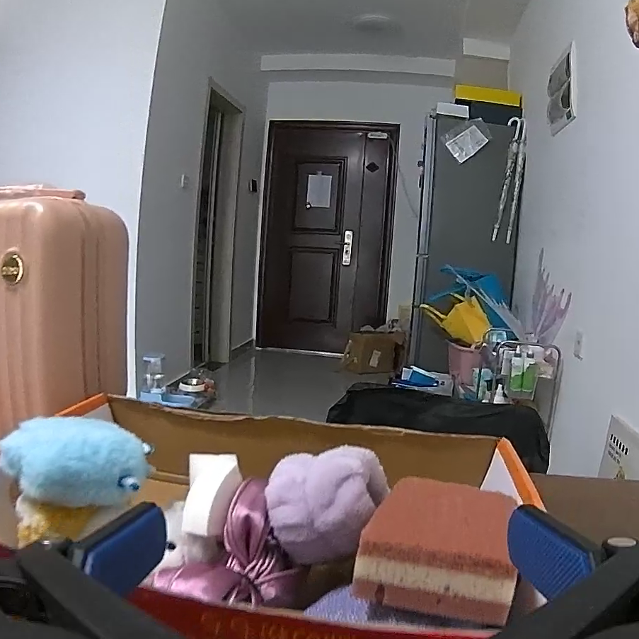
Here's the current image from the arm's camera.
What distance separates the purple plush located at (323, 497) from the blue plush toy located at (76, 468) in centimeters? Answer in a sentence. The segment joining the purple plush located at (323, 497) and the blue plush toy located at (76, 468) has a length of 12.6 cm.
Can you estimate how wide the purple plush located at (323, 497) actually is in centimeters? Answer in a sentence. The breadth of the purple plush located at (323, 497) is about 6.0 cm.
